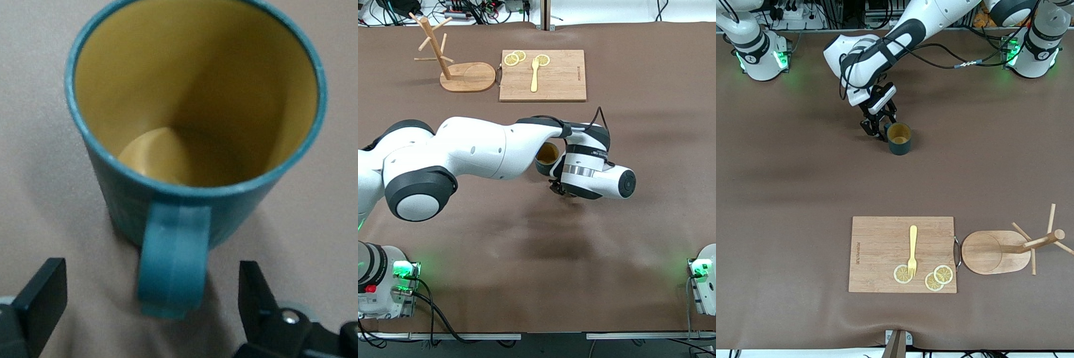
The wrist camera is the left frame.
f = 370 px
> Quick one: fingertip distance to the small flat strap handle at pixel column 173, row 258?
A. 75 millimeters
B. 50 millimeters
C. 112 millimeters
A
